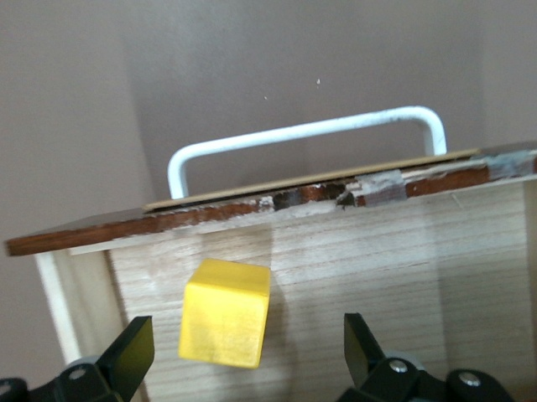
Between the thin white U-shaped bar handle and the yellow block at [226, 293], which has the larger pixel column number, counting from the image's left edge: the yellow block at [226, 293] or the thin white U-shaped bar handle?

the thin white U-shaped bar handle

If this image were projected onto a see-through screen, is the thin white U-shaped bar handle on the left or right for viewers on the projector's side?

right

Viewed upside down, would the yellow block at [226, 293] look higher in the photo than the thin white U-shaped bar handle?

yes

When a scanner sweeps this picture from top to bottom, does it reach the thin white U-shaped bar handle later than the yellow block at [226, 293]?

no

